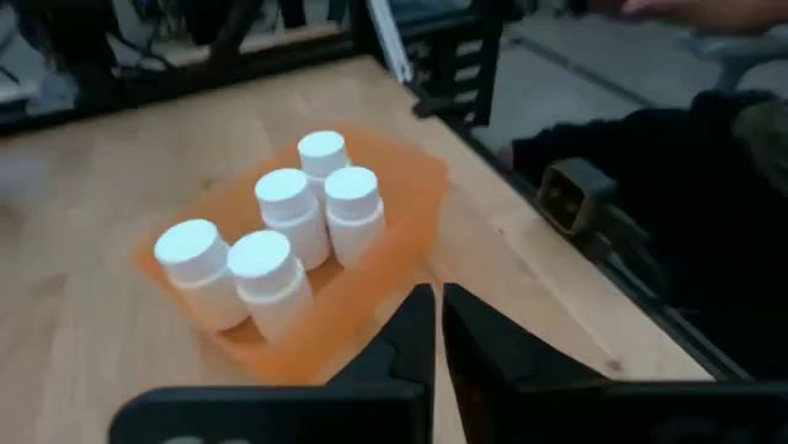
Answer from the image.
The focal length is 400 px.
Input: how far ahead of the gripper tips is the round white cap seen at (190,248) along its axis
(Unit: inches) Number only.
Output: 4.3
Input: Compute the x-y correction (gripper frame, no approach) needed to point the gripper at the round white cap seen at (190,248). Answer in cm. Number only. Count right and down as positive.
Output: -12.8, 3.3
